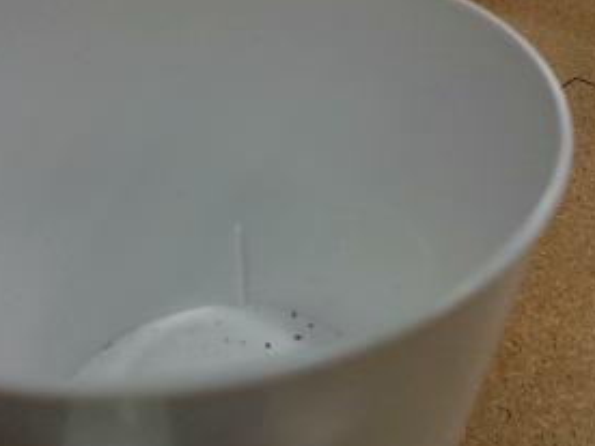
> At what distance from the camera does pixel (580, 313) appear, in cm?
25.3 cm
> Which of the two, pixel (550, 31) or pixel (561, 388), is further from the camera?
Pixel (550, 31)
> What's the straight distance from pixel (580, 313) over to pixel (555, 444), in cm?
5.9 cm
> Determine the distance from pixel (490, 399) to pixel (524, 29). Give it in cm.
27.4 cm
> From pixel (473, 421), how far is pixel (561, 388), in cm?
3.5 cm
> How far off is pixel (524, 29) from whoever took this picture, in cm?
41.6 cm
